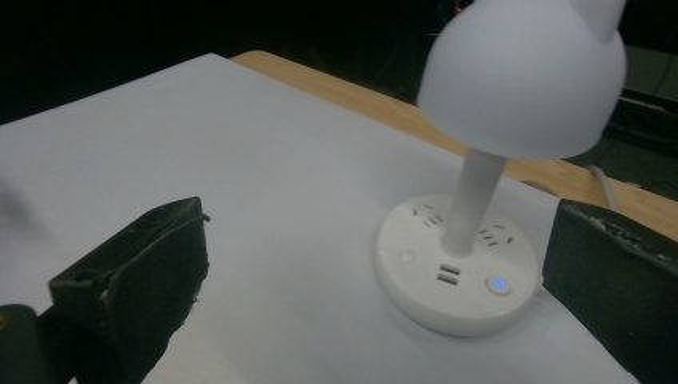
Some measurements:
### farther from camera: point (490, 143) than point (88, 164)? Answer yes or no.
no

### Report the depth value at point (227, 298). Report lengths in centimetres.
about 25.9 centimetres

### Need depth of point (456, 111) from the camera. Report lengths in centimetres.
about 15.6 centimetres

